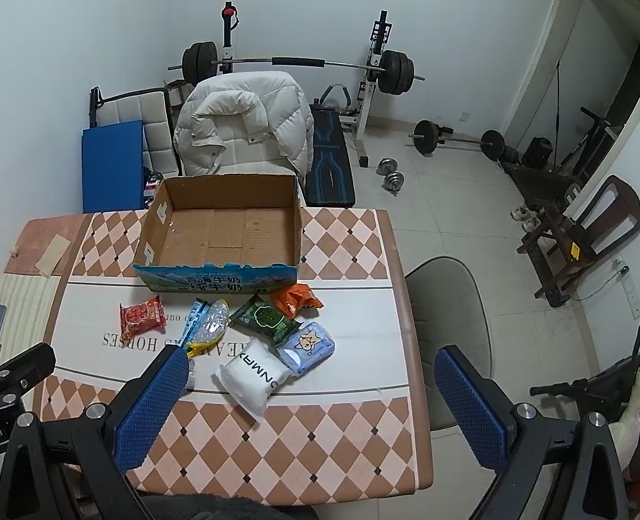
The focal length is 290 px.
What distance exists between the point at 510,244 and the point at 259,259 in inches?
69.47

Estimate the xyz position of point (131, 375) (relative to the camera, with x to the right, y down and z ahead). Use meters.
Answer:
(-0.349, 0.214, 0.433)

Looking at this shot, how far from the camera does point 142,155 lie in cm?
96.0

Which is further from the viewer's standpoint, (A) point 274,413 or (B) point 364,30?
(B) point 364,30

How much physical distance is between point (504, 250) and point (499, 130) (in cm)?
136.0

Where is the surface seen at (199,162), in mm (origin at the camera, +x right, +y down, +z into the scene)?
(-486, -398, 1075)

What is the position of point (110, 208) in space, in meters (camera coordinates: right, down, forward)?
(-0.802, -0.199, 0.913)

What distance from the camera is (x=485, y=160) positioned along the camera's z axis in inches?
87.03

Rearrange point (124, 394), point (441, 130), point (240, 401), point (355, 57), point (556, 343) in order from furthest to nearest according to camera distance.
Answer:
1. point (441, 130)
2. point (355, 57)
3. point (556, 343)
4. point (240, 401)
5. point (124, 394)

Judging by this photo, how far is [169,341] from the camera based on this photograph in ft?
1.590

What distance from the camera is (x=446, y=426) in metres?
0.444

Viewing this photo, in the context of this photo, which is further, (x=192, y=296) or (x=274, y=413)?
(x=192, y=296)

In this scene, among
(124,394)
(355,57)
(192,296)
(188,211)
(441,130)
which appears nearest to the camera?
(124,394)

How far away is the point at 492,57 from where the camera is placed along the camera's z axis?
1579 mm

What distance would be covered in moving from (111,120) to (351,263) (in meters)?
1.118

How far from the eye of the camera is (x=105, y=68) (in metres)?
0.815

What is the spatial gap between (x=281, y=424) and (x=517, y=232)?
201.9 centimetres

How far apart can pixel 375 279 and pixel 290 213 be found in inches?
9.59

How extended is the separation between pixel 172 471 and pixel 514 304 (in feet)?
5.646

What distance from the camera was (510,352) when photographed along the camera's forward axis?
48.93 inches

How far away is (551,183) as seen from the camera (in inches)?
83.92

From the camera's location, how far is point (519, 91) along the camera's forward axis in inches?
70.63

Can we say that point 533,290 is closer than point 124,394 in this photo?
No
